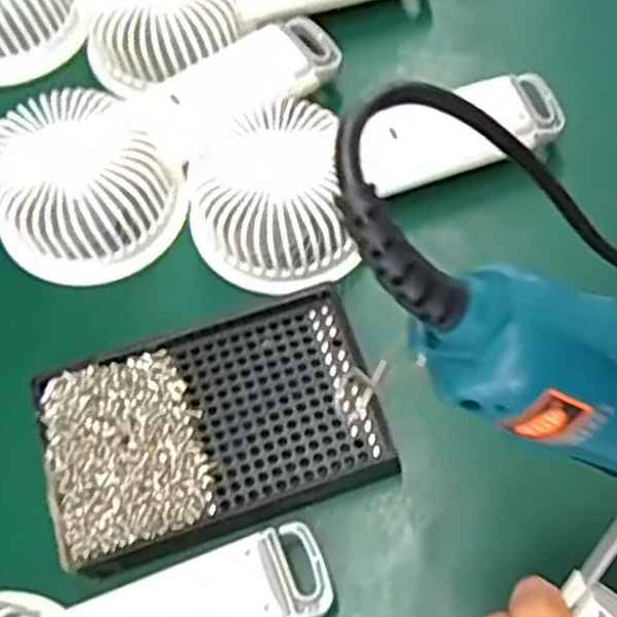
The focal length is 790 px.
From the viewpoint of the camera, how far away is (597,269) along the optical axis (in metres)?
0.393

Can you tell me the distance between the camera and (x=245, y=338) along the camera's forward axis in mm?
365

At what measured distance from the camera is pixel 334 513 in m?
0.328

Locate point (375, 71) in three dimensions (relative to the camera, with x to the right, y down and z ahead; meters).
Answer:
(0.038, -0.124, 0.439)

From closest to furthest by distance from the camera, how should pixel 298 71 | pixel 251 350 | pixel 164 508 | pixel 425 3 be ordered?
pixel 164 508
pixel 251 350
pixel 298 71
pixel 425 3

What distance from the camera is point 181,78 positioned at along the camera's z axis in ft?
1.371

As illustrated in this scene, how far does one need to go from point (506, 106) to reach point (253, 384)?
182mm

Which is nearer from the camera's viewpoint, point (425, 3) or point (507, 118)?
point (507, 118)

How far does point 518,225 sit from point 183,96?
173mm

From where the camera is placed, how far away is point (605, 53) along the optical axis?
434 millimetres

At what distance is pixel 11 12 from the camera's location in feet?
1.487

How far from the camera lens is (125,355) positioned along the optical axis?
14.30 inches

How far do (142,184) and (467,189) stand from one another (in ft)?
0.505

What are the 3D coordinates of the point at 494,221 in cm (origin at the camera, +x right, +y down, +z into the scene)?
(9.4, -4.3, 39.5)

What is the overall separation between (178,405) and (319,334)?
0.224ft

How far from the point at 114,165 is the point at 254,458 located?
0.152 metres

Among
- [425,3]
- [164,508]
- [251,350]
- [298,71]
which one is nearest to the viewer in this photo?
[164,508]

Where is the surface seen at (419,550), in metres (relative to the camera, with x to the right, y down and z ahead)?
(0.046, 0.102, 0.319)

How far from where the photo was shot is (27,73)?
46.4 centimetres

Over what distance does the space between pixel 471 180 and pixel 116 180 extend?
16.7 centimetres

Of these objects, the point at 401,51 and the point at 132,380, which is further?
the point at 401,51

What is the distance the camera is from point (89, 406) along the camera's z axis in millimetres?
350

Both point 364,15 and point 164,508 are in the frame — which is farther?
point 364,15
